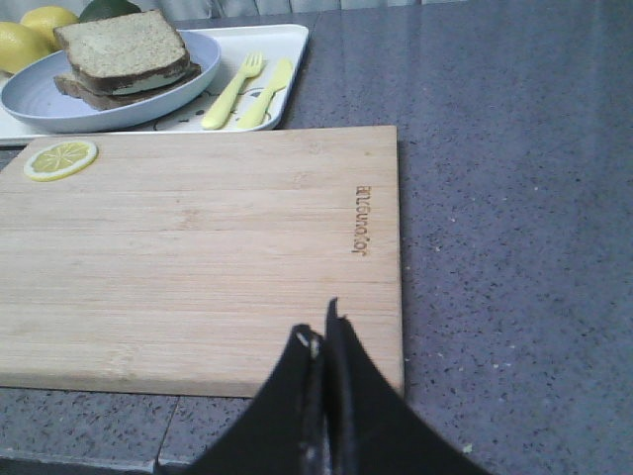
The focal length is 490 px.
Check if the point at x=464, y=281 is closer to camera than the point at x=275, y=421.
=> No
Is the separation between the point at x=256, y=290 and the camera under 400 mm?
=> Yes
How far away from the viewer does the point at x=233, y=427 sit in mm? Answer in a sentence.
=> I'd estimate 73 mm.
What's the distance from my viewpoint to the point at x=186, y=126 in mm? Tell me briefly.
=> 472 mm, roughly.
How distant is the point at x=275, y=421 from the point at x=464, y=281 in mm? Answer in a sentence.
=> It comes to 237 mm.
